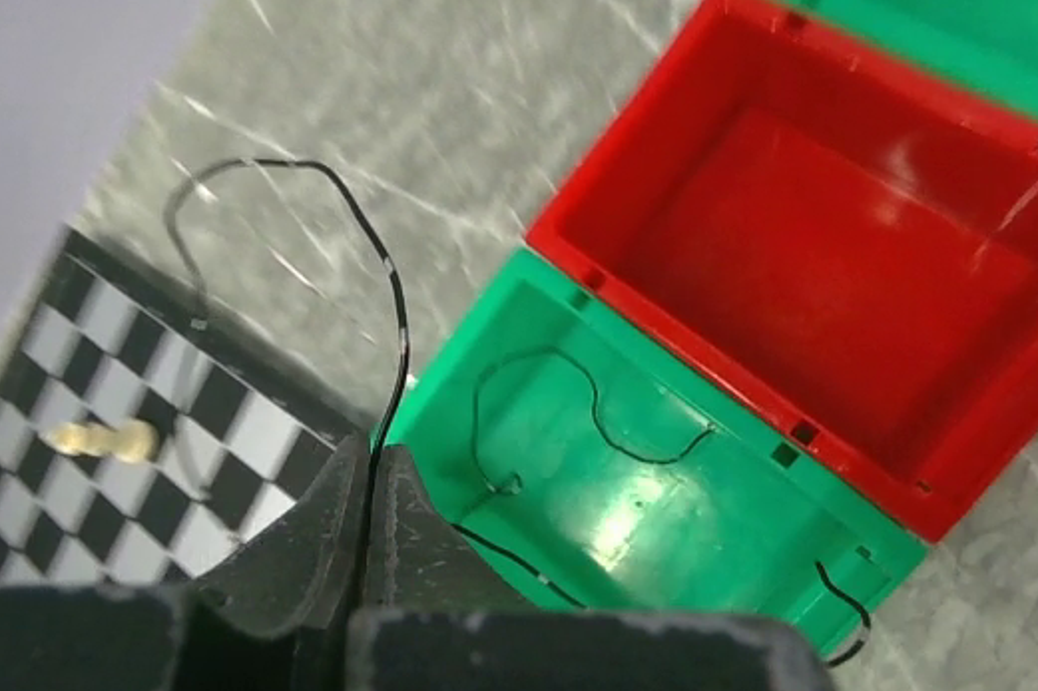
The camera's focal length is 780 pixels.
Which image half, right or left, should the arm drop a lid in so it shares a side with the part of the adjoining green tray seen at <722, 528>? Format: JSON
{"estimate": "right"}
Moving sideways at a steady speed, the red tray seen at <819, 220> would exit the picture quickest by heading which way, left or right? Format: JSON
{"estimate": "right"}
